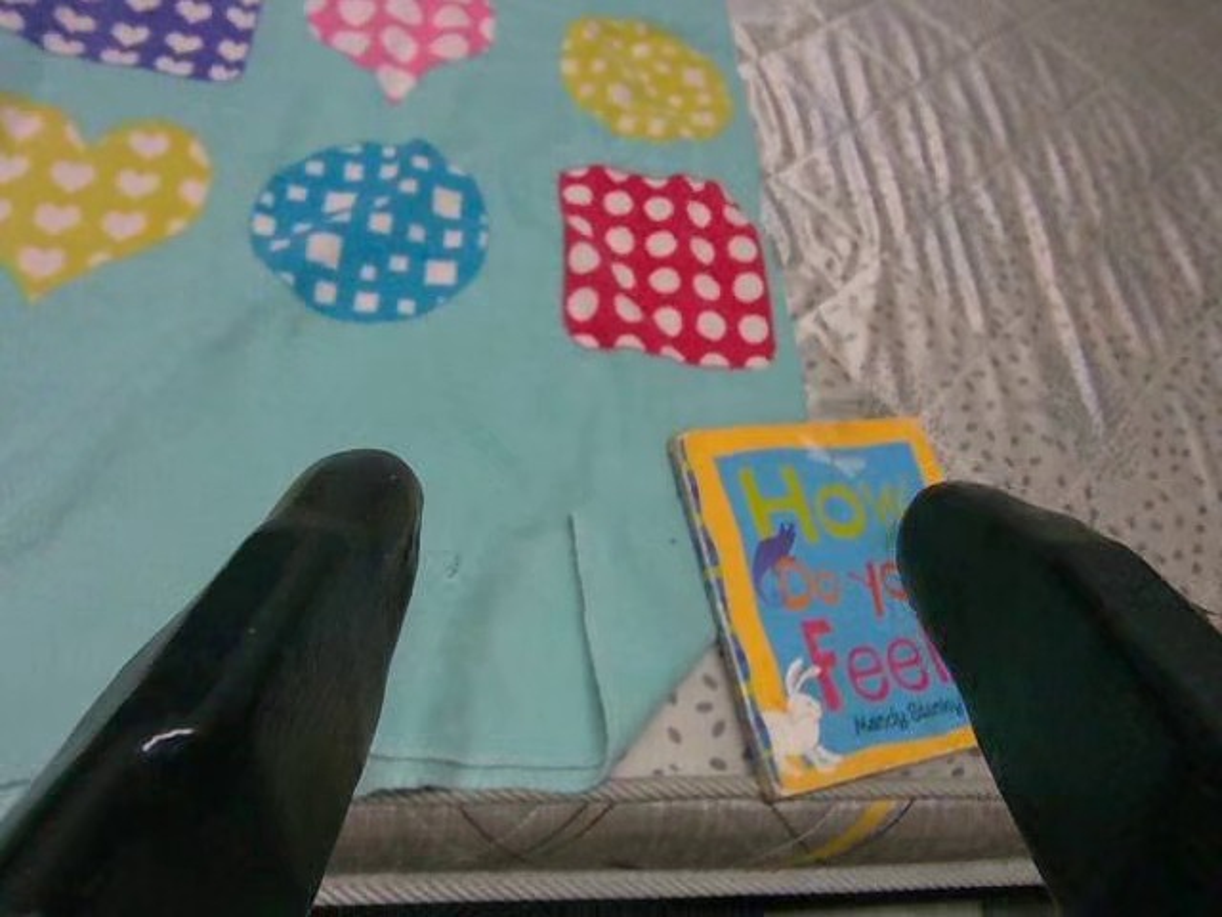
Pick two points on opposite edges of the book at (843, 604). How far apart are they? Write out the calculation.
Actual size ≈ 18.8 cm
Edge pixels: (796, 427), (888, 770)
Apparent size = √((888 - 796)² + (770 - 427)²) = 355 px
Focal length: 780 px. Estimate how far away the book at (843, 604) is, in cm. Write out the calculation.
Distance = focal length · actual size / apparent size = 780 · 18.8 / 355 = 41.3 cm
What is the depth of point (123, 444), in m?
0.353
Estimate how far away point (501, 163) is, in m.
0.492
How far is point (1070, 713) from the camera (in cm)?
7.0
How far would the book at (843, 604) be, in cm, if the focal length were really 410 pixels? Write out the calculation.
Distance = focal length · actual size / apparent size = 410 · 18.8 / 355 = 21.7 cm
